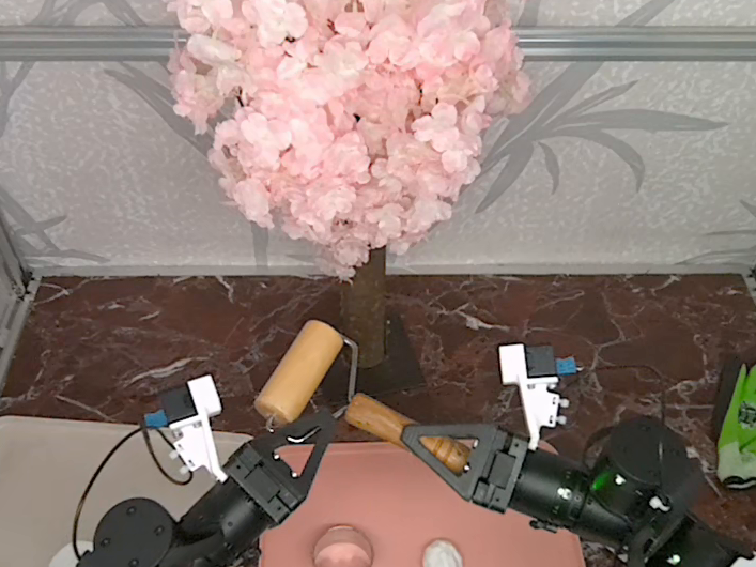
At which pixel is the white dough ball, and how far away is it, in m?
(442, 561), 0.899 m
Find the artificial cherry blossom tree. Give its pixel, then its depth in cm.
(343, 85), 64.2 cm
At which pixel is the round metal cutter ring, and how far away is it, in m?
(342, 553), 0.927 m
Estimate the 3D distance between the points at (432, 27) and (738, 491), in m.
0.719
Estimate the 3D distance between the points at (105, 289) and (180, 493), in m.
0.658
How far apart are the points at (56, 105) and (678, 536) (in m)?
0.908
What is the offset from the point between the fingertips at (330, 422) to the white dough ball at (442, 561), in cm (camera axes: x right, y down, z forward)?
12.0, 18.1, 21.1
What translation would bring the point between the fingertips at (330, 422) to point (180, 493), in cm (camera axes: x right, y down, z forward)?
-12.2, 5.4, -4.3
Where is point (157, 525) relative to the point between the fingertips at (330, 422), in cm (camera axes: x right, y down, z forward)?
-11.7, 5.9, -13.5
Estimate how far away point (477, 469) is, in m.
0.641
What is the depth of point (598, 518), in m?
0.624
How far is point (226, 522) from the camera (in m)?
0.626
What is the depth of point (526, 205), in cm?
118.8
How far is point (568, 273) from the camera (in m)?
1.242
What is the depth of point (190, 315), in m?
1.193
